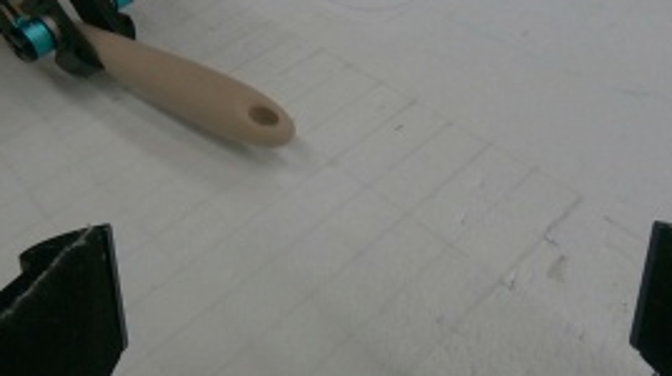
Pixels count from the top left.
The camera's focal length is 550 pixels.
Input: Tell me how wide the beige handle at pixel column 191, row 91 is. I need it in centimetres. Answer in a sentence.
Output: The span of the beige handle at pixel column 191, row 91 from edge to edge is 2 cm.
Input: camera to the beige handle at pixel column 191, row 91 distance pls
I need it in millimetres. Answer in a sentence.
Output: Measured from the camera, the beige handle at pixel column 191, row 91 is 213 mm away.
